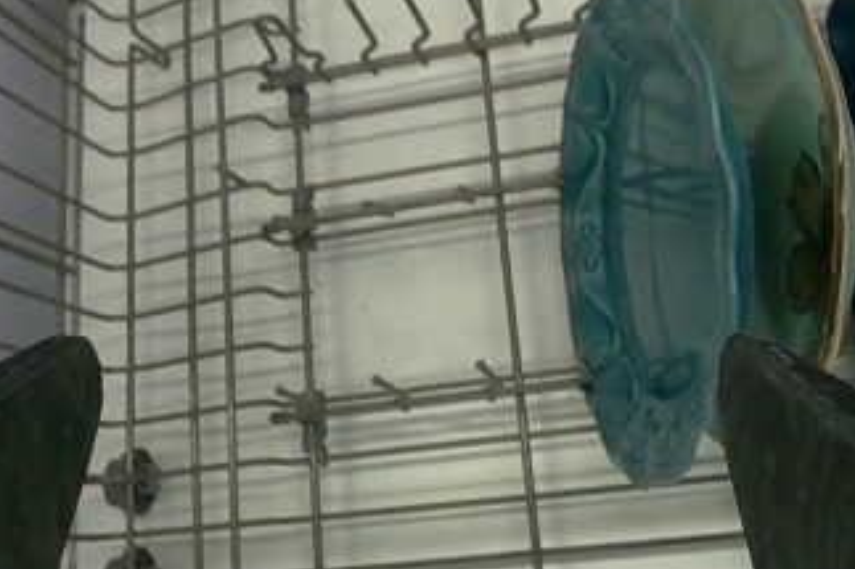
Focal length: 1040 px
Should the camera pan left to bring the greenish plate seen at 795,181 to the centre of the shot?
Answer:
No.
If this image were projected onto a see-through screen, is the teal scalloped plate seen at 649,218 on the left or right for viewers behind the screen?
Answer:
Left.
